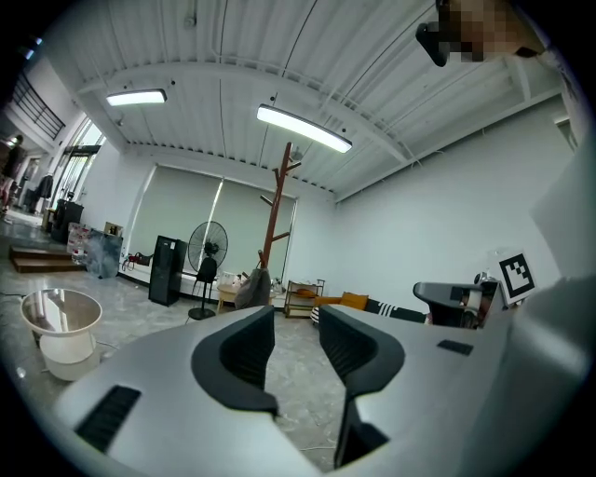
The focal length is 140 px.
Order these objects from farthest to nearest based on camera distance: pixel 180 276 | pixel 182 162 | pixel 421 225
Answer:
pixel 182 162
pixel 180 276
pixel 421 225

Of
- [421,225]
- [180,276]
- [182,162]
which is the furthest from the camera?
[182,162]

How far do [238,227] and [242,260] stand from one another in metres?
0.691

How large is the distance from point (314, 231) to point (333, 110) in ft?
7.940

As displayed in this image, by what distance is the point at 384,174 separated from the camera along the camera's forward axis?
202.1cm

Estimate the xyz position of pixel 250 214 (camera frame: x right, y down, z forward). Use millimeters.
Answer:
(-1054, -527, 2936)

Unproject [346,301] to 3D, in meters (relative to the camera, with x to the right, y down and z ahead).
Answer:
(0.834, 1.079, 2.237)

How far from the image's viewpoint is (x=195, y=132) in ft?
5.974

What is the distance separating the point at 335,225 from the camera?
3.460 m

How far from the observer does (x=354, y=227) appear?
281.2 centimetres

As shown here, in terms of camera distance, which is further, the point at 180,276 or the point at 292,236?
the point at 292,236

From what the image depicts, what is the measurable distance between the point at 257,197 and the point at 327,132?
210.0 centimetres

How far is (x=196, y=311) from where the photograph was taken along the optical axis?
170.3 centimetres

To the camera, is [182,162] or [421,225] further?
[182,162]

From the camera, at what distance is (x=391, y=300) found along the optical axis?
1687 mm

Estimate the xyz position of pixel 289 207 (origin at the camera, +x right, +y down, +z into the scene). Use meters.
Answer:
(-0.224, -0.758, 3.296)

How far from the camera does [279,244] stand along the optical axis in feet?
10.254

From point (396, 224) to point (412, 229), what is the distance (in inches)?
11.51

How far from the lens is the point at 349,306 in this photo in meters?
2.127

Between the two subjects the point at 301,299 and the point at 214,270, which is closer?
the point at 214,270

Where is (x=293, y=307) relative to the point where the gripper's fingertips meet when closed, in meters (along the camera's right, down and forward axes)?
(-0.100, 1.290, 2.457)

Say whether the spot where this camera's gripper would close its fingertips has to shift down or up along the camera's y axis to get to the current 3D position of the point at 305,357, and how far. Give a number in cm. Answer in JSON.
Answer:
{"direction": "down", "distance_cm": 126.9}

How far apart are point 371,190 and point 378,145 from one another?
967 mm

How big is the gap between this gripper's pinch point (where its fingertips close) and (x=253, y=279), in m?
0.447

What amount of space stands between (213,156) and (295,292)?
331.6 cm

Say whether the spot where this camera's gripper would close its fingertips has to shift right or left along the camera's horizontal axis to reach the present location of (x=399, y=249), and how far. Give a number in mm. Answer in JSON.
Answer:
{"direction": "right", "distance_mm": 1460}

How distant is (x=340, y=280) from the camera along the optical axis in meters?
2.810
